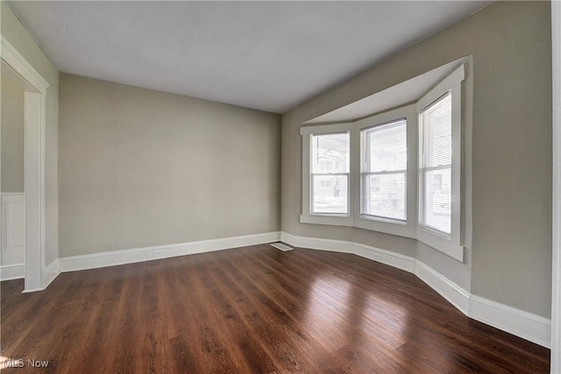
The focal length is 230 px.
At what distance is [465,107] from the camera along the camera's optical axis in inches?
82.8

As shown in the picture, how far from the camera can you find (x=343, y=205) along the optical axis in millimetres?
4008

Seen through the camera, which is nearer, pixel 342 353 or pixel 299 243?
pixel 342 353

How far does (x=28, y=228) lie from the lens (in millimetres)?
2482

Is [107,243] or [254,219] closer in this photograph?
[107,243]

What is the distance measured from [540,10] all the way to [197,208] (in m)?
4.36

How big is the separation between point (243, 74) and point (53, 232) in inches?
124

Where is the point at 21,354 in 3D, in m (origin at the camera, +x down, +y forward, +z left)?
(1.16, 1.57, 1.79)

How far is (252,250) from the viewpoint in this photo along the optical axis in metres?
4.04

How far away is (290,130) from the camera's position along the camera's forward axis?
456cm

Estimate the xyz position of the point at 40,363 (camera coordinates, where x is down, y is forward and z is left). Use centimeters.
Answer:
(116, 148, 156)

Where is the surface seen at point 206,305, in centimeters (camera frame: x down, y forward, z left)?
(116, 222, 72)

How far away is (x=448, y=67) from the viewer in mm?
2205

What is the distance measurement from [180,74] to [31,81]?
4.80 ft

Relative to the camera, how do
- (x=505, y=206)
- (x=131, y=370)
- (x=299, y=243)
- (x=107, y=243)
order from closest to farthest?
(x=131, y=370) → (x=505, y=206) → (x=107, y=243) → (x=299, y=243)

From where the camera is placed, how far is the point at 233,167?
429 cm

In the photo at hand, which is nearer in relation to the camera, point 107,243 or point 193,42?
point 193,42

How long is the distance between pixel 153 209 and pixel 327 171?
2982 millimetres

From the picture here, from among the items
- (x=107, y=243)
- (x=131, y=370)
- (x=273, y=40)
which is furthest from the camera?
(x=107, y=243)

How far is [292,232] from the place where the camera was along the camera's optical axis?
14.7 feet

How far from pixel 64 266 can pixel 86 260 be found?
0.75 feet

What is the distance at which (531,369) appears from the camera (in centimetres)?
145

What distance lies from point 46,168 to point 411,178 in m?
4.50
